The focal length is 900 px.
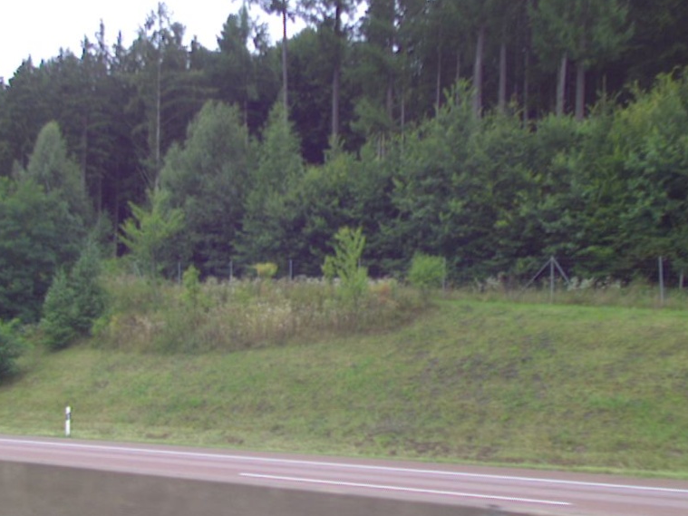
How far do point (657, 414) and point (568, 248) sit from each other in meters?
15.7

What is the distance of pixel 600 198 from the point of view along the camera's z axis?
133 feet

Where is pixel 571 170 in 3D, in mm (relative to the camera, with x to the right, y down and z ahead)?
(10040, -3666, 42744)

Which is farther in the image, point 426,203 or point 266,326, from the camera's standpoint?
point 426,203

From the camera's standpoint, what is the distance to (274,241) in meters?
51.1

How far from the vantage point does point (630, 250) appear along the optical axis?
3888 centimetres

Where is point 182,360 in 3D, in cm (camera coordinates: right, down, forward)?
(-743, 455, 4076)

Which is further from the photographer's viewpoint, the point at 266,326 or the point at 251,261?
the point at 251,261

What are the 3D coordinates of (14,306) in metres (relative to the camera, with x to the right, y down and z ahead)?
(-20.08, 2.82, 53.25)

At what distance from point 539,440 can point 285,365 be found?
44.3 ft

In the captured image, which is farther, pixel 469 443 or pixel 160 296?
pixel 160 296

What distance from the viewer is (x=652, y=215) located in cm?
3940

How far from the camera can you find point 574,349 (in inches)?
1206

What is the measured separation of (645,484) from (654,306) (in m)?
20.1

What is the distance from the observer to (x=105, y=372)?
42.3 meters

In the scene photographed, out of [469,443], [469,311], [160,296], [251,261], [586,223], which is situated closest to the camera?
[469,443]

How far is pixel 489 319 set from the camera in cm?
3551

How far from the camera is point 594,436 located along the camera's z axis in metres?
25.1

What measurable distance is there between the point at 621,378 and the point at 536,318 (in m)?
6.86

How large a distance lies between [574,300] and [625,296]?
73.6 inches

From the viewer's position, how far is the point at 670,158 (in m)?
39.3

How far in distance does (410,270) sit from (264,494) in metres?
27.2

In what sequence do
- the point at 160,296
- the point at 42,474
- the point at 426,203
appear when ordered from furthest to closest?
the point at 160,296 → the point at 426,203 → the point at 42,474
